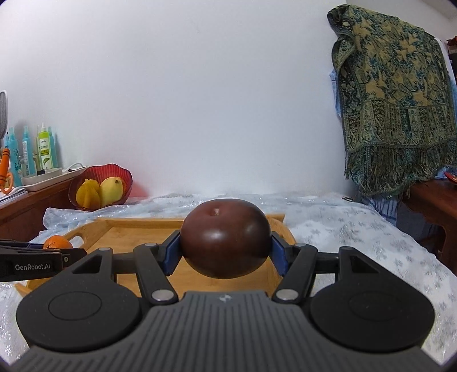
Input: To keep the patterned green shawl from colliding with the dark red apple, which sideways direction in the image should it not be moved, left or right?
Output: left
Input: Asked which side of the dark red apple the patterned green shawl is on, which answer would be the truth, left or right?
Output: right
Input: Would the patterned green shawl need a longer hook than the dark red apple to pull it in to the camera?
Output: yes
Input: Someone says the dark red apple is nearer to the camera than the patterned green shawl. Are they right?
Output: yes
